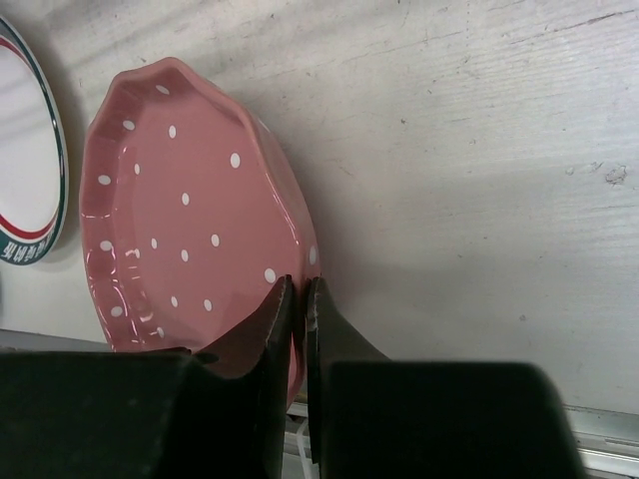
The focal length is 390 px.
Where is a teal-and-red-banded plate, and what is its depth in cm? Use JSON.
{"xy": [34, 182], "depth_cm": 32.2}
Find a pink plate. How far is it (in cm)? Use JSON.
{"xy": [194, 212], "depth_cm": 19.0}
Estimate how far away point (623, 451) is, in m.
0.171
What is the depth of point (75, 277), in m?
0.335
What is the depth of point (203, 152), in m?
0.180
